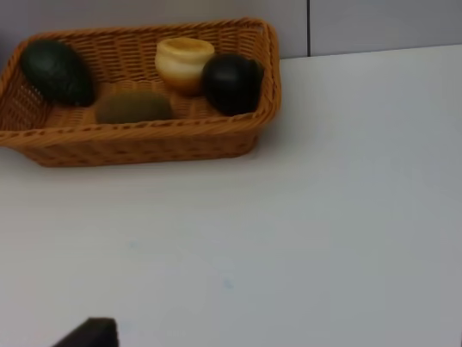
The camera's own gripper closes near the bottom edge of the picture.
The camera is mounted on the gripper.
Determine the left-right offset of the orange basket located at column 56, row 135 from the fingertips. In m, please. 0.206 to the left
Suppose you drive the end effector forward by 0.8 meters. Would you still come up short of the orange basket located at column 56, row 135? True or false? false
